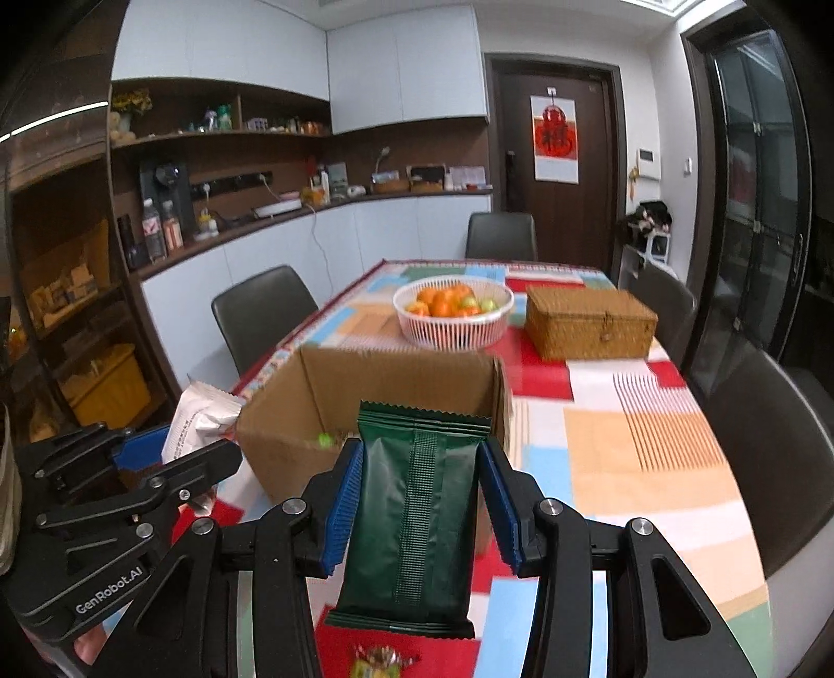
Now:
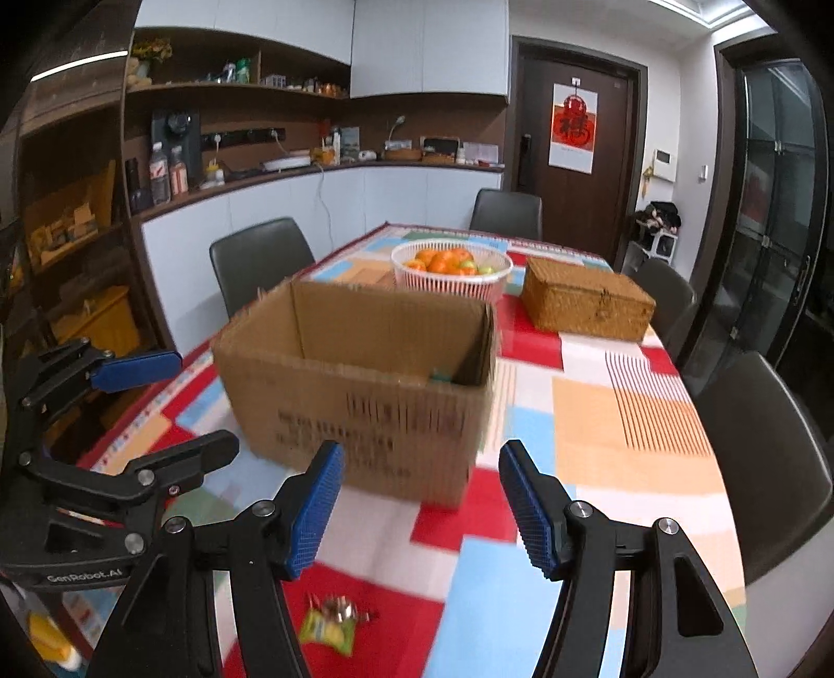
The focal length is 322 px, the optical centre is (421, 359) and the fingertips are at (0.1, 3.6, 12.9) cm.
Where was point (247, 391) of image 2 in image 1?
[273, 471]
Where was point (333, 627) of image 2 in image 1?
[380, 673]
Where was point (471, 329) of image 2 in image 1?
[481, 381]
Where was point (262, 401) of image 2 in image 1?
[289, 476]
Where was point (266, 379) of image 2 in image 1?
[290, 459]
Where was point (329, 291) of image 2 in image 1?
[339, 357]
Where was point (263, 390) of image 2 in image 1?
[289, 468]
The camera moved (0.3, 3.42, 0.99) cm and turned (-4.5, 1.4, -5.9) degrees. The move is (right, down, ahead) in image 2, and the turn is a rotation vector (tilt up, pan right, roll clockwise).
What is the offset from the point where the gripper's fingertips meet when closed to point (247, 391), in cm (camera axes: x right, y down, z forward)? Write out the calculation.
Same point in image 1: (273, 471)
Lens distortion: too large to triangulate
Depth ≈ 24.2 cm
Right of the camera ≈ -14.7 cm
Down from the camera ≈ 2.7 cm
Offset = (right, down, depth) − fingertips = (-14.7, 2.7, 24.2) − (0.1, 3.6, 12.9) = (-14.8, -0.9, 11.3) cm
Between the fingers? no
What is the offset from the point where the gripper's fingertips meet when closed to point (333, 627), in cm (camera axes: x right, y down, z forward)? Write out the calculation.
Same point in image 1: (380, 673)
Lens distortion: too large to triangulate
Depth ≈ 17.0 cm
Right of the camera ≈ -6.6 cm
Down from the camera ≈ 19.9 cm
Offset = (right, down, depth) − fingertips = (-6.6, 19.9, 17.0) − (0.1, 3.6, 12.9) = (-6.7, 16.3, 4.1) cm
Between the fingers? no
